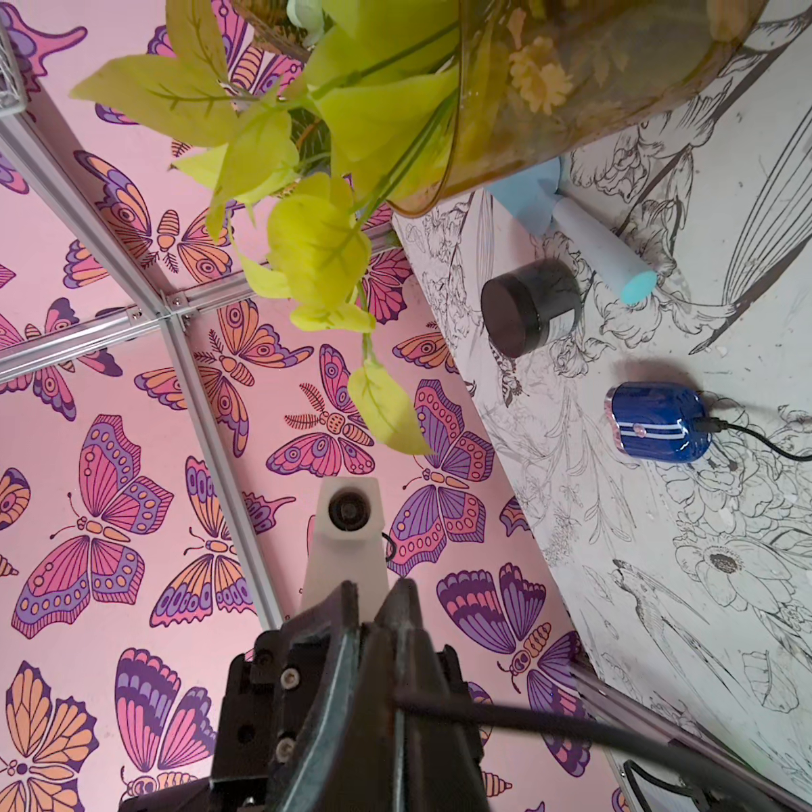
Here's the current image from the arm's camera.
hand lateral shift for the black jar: 4.3 inches right
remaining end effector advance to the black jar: 12.3 inches
